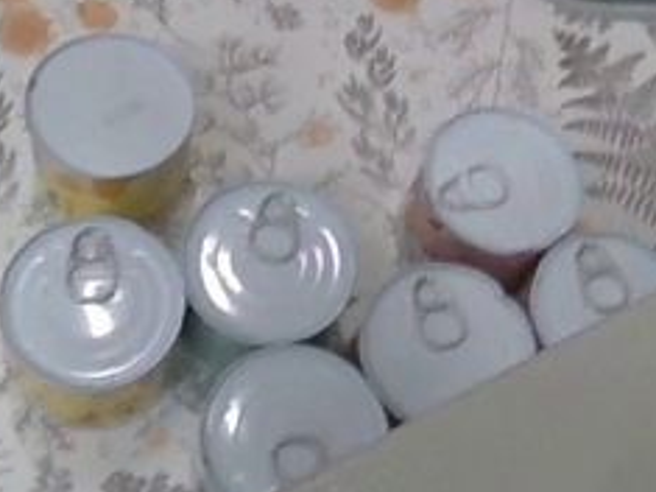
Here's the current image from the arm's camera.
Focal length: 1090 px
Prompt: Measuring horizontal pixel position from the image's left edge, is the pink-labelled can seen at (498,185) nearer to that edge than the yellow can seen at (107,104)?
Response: No

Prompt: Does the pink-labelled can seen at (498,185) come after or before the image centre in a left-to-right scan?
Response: After

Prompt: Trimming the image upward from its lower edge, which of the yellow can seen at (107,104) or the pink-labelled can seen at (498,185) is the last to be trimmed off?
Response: The yellow can

